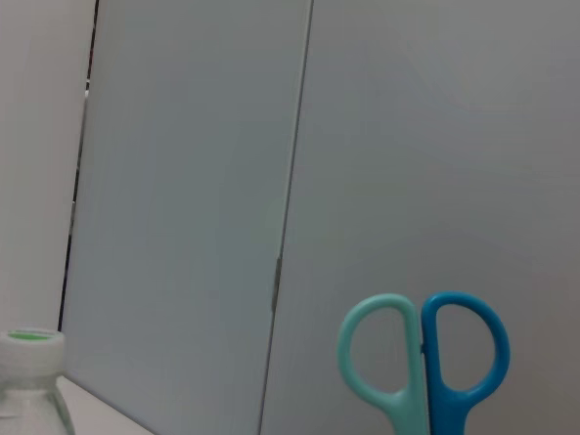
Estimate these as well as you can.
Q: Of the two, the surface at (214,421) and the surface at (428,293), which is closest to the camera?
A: The surface at (428,293)
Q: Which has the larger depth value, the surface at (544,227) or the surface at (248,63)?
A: The surface at (248,63)
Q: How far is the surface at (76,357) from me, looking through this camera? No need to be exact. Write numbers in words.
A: Thirty inches
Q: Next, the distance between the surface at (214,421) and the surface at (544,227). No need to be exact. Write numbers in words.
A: Fourteen inches
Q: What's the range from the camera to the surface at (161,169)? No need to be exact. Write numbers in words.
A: Twenty-six inches
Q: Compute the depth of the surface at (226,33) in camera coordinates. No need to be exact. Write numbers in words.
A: Twenty-four inches
